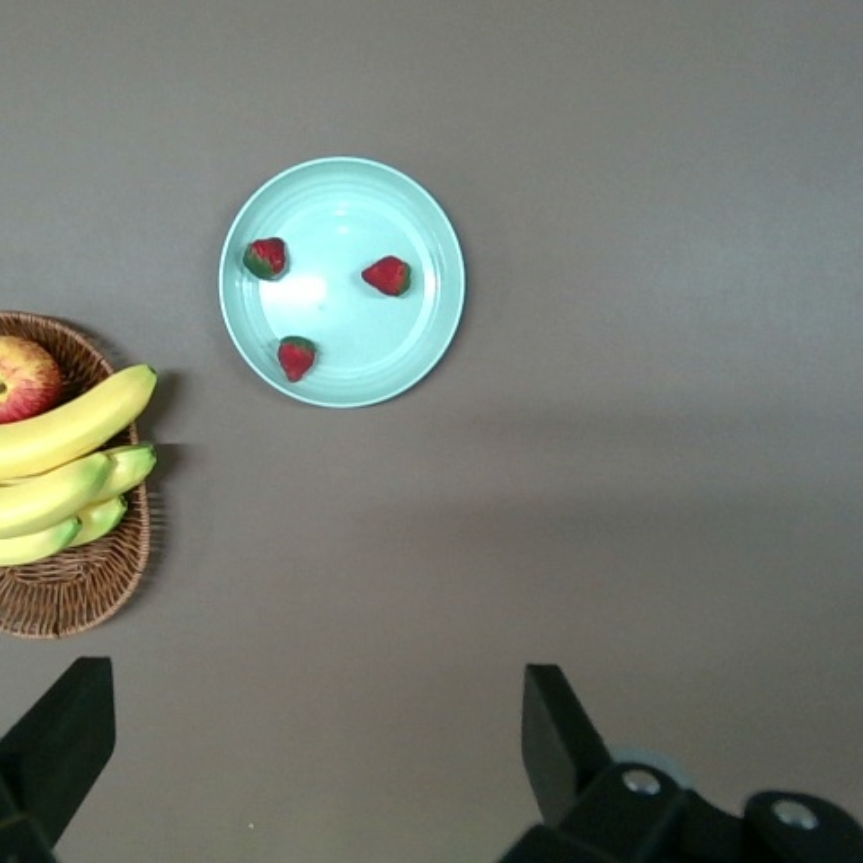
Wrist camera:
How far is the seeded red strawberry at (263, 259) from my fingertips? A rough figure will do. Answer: 44 cm.
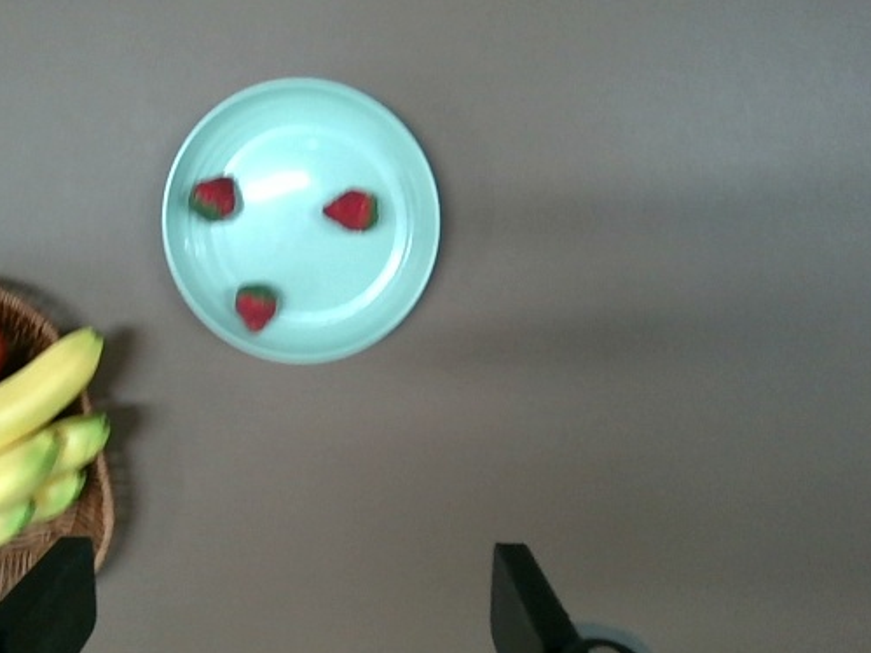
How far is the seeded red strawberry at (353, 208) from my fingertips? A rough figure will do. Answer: 34 cm.
